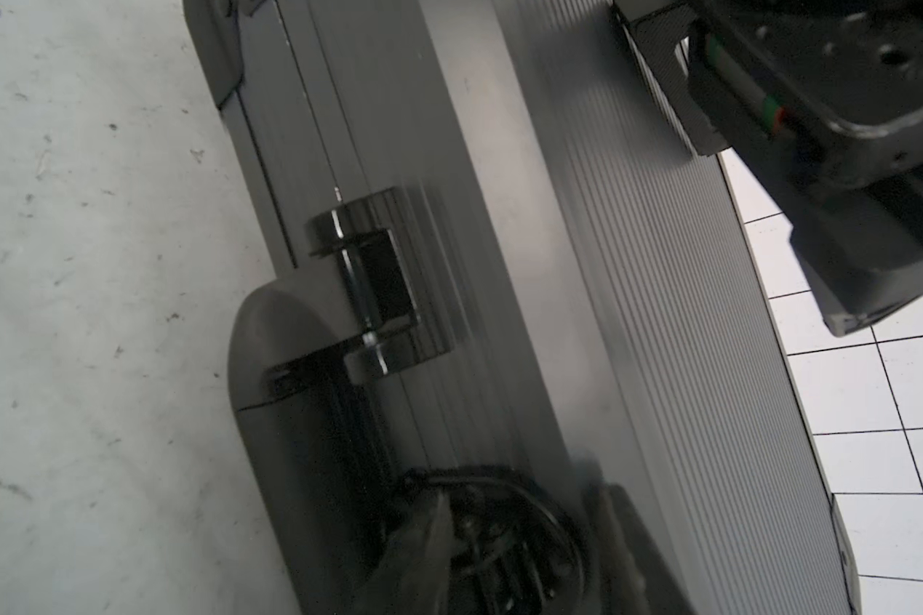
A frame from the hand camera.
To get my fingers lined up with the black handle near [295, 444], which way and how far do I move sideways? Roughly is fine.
left by 2 inches

